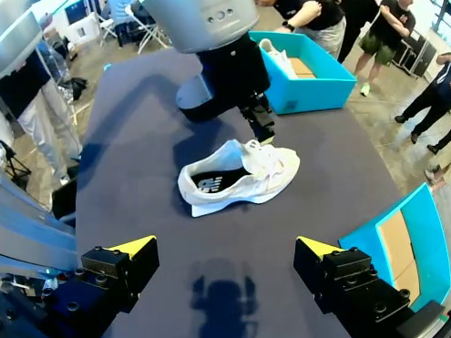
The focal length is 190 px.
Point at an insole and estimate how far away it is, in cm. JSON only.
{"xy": [211, 182], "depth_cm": 41.2}
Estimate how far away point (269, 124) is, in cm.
21.6
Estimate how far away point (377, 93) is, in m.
2.086
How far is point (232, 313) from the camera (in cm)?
31.5
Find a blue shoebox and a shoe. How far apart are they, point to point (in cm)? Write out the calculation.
Blue shoebox: pixel (322, 92), depth ≈ 52.3 cm
Shoe: pixel (252, 173), depth ≈ 36.8 cm
Offset in the image plane ≈ 36.1 cm
Depth offset = 52.3 - 36.8 = 15.5 cm
Straight-line distance = sqrt(offset in the image plane^2 + depth offset^2) = sqrt(36.1^2 + 15.5^2) = 39.3 cm
